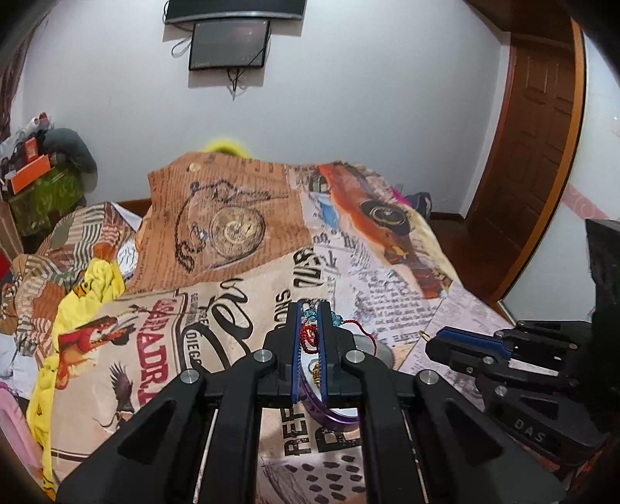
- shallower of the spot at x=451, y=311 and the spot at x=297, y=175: the spot at x=451, y=311
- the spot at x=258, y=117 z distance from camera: 116.3 cm
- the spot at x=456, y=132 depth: 146.1 cm
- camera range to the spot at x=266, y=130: 122.4 cm
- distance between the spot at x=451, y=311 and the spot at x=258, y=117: 129.7 cm
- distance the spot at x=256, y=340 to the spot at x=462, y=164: 215.0 cm
